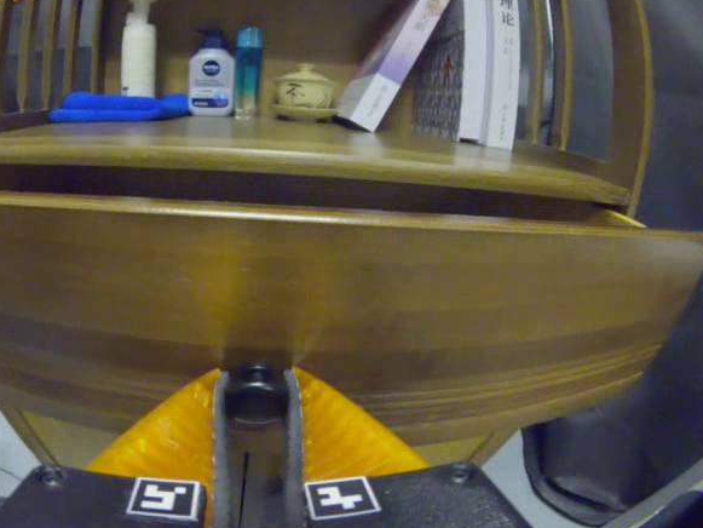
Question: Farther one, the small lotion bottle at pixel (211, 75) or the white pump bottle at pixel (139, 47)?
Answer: the small lotion bottle

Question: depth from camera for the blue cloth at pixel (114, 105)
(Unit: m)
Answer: 0.326m

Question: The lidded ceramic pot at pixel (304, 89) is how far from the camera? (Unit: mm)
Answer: 419mm

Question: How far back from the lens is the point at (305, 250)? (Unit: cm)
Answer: 12.8cm

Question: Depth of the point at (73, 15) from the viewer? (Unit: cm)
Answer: 28.5cm

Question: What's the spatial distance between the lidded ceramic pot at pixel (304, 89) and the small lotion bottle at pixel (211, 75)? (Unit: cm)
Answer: 12.5cm

